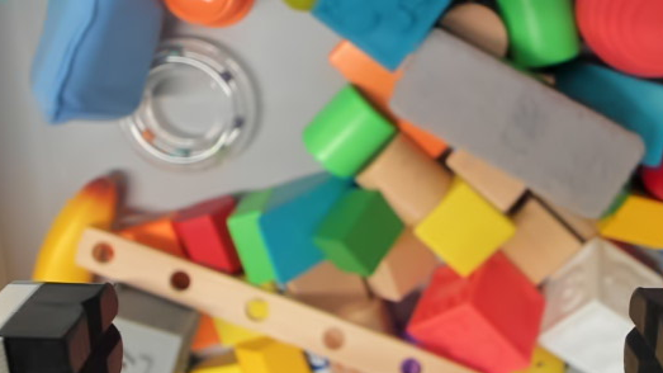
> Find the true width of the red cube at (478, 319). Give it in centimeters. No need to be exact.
7 cm
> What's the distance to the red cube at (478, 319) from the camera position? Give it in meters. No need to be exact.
0.37 m
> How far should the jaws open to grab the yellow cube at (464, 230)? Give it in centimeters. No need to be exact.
4 cm
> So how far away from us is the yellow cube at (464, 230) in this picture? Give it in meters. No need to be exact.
0.38 m
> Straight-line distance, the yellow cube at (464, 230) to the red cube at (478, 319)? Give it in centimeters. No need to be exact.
5 cm
